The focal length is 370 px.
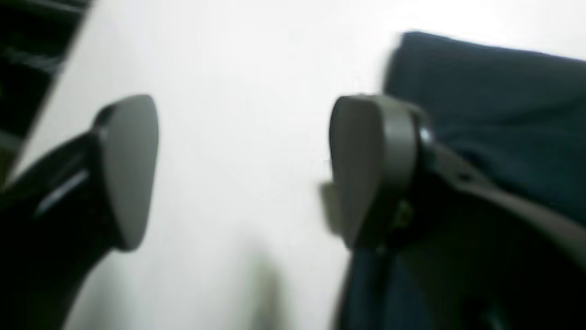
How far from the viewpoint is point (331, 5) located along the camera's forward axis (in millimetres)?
211

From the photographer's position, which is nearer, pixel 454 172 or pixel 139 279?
pixel 454 172

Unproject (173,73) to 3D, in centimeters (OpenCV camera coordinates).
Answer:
(-7.3, -5.5, 21.5)

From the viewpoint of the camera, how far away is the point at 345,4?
0.689 feet

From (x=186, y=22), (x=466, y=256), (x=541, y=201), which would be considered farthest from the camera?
(x=186, y=22)

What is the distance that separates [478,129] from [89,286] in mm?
209

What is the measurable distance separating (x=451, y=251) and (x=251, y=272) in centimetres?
12.0

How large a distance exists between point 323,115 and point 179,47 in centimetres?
10.0

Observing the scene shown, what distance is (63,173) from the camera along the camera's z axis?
0.231 ft

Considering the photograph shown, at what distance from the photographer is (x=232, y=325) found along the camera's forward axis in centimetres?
17.6

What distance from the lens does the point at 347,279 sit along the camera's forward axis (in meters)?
0.172

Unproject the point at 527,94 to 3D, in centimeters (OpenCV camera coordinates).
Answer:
(10.4, -3.2, 17.7)

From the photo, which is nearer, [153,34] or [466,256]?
[466,256]

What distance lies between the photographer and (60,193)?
68mm

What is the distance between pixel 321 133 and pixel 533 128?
3.61 inches

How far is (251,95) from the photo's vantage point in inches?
8.04

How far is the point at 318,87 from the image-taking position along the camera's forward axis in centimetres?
20.0

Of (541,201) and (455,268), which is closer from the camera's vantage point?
(455,268)

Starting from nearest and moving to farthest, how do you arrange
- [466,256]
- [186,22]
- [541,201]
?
1. [466,256]
2. [541,201]
3. [186,22]

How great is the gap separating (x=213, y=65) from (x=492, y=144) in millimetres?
148

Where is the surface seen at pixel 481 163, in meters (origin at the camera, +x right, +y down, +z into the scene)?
(0.081, -0.001, 0.171)

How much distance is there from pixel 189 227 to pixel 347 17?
14.4 centimetres

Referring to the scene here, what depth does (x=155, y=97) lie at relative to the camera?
0.213m
